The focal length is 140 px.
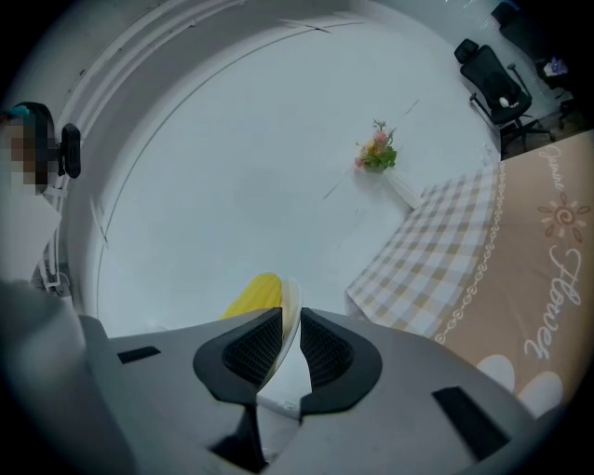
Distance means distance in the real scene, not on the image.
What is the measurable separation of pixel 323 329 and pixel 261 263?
50.3 centimetres

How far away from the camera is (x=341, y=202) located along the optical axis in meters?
0.54

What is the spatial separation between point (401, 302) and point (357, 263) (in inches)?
10.63

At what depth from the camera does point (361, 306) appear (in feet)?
1.25

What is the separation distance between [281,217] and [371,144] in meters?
0.43

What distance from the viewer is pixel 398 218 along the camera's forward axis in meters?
0.53

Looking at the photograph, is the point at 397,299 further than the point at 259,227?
No

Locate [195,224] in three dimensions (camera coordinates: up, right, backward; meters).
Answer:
(0.057, -0.456, -0.555)

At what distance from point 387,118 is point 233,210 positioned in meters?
0.87

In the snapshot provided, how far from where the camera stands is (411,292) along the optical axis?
0.877 ft

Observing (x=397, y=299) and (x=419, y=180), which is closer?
(x=397, y=299)

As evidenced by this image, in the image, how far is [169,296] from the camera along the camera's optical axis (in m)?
0.57

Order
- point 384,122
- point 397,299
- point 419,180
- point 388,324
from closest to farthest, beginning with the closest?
point 388,324, point 397,299, point 384,122, point 419,180

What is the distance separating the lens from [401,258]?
1.265 feet

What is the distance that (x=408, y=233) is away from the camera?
1.440 ft

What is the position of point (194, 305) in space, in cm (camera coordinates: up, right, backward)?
(-33.7, -51.2, -56.9)

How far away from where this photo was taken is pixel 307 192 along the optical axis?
1.763 ft

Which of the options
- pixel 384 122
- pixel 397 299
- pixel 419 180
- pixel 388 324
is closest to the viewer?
pixel 388 324

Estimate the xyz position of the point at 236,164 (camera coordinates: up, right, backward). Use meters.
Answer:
(0.316, -0.262, -0.540)

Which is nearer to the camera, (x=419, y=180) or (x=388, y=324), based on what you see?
(x=388, y=324)

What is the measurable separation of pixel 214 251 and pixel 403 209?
84.3 cm

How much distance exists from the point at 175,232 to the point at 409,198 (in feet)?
3.49

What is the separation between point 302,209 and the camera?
54.0cm
